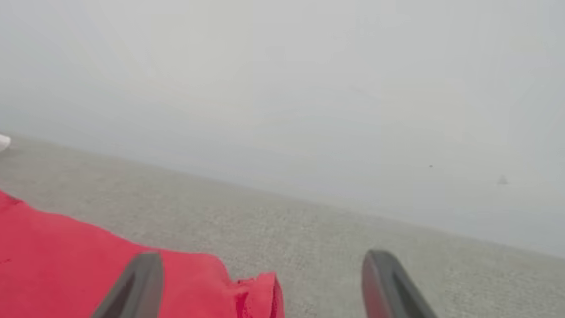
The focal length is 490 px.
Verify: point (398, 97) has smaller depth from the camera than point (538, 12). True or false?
false

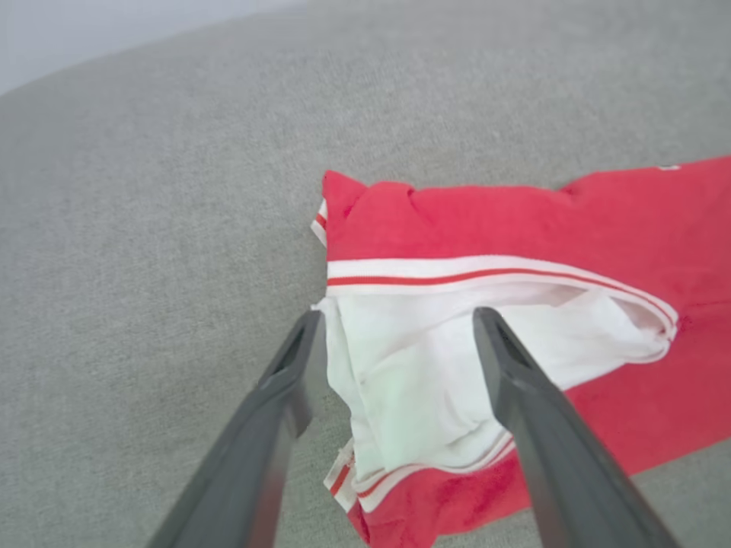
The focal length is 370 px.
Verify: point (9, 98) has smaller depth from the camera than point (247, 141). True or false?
false

